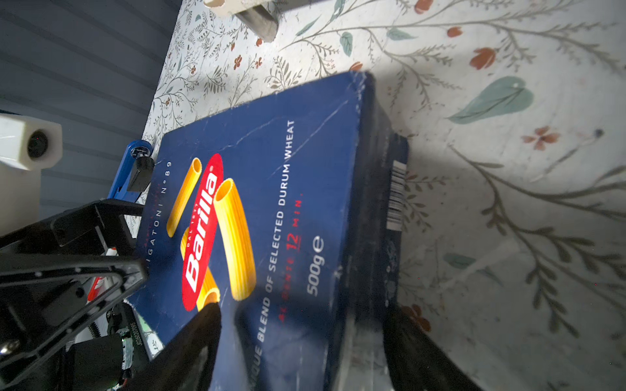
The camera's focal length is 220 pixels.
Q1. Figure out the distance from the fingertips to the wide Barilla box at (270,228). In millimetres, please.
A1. 37 millimetres

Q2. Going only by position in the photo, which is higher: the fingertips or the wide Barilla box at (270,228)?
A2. the wide Barilla box at (270,228)

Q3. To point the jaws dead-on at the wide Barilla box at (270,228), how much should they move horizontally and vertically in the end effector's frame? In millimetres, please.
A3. left by 12 millimetres, then up by 32 millimetres

